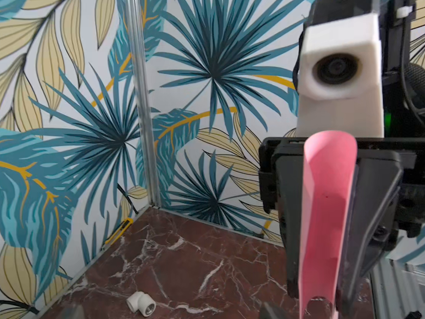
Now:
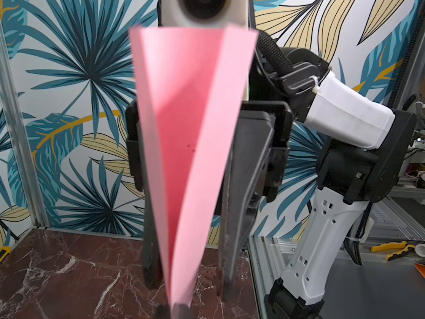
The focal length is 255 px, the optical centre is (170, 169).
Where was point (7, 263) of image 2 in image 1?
[130, 232]
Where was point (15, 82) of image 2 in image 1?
[148, 80]
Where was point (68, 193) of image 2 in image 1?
[180, 180]
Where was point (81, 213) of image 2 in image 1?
[189, 200]
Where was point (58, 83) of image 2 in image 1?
[183, 81]
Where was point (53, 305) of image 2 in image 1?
[165, 275]
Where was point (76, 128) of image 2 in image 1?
[193, 123]
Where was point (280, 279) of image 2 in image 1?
[417, 313]
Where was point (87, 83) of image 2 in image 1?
[208, 81]
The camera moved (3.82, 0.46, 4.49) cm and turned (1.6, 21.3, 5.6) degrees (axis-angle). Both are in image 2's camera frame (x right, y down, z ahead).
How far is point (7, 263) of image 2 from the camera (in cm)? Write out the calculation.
In image 1: (130, 232)
Lens distortion: small, but non-square pixels can throw off triangulation
Depth ≈ 73.3 cm
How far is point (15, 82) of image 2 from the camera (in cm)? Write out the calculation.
In image 1: (148, 80)
Lens distortion: small, but non-square pixels can throw off triangulation
Depth ≈ 74.2 cm
